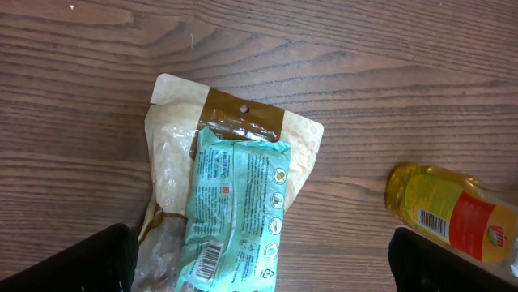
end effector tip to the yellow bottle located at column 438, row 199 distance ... 19.9 cm
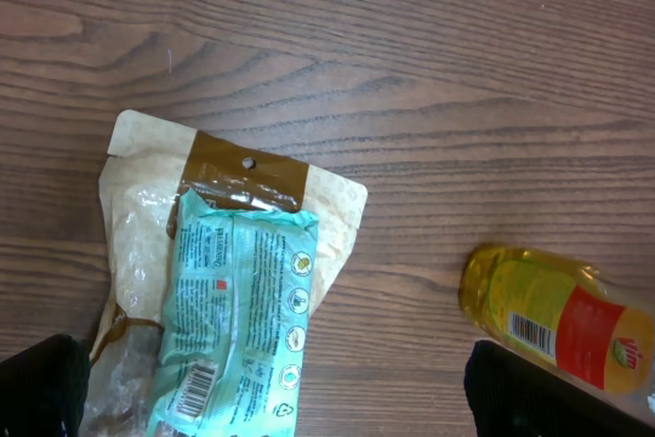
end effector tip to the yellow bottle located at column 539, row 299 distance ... 19.2 cm
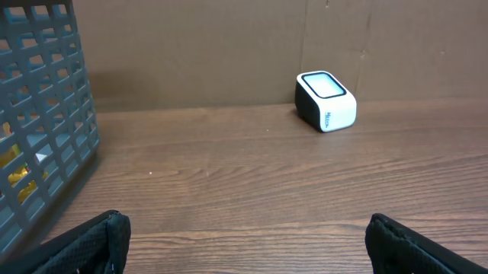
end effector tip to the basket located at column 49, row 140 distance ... 29.2 cm
